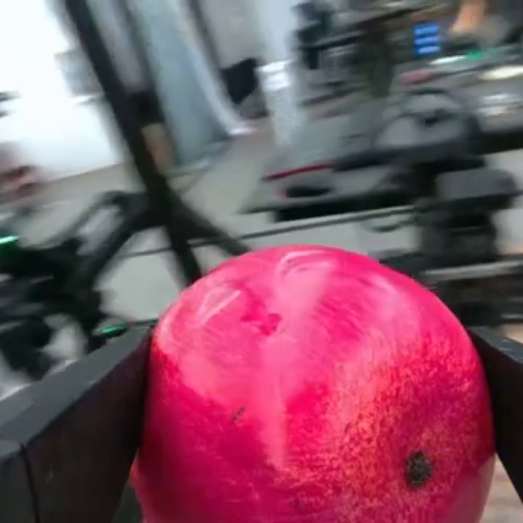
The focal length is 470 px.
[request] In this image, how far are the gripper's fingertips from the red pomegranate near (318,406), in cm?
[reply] The red pomegranate near (318,406) lies roughly 3.2 centimetres from the fingertips.
